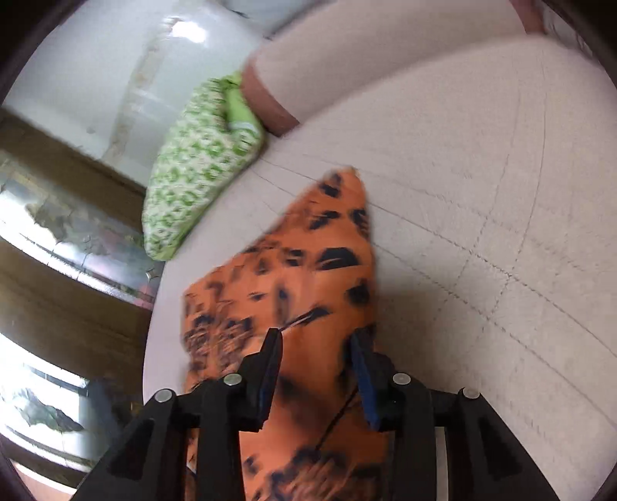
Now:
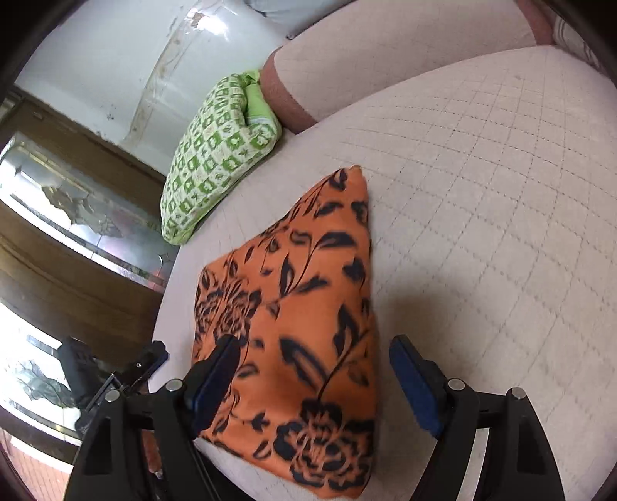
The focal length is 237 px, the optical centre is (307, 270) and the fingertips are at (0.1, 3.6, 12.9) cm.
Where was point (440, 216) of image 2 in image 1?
[451, 221]
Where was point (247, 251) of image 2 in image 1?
[234, 270]
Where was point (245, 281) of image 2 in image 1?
[235, 305]
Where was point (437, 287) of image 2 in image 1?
[456, 305]
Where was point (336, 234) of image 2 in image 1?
[334, 250]
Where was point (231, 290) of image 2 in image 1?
[221, 315]
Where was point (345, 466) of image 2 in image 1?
out of view
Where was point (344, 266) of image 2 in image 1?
[348, 288]
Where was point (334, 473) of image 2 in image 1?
out of view
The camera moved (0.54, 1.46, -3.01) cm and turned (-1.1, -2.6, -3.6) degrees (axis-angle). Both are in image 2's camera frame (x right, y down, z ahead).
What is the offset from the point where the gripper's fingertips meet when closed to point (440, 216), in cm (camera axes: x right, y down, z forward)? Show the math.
In image 1: (451, 221)
Lens distortion: too large to triangulate
Estimated depth ≈ 18.9 cm
Right of the camera ≈ 12.3 cm
Down from the camera ≈ -5.0 cm
Offset = (right, down, depth) − fingertips = (12.3, -5.0, 18.9) − (0.1, 3.6, 12.9) = (12.2, -8.6, 6.0) cm
Between the fingers? no
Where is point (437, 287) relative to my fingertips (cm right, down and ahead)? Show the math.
In image 1: (456, 305)
Lens distortion: too large to triangulate
Estimated depth ≈ 16.9 cm
Right of the camera ≈ 10.4 cm
Down from the camera ≈ 1.4 cm
Offset = (right, down, depth) − fingertips = (10.4, 1.4, 16.9) − (0.1, 3.6, 12.9) = (10.3, -2.2, 4.0) cm
Between the fingers? no
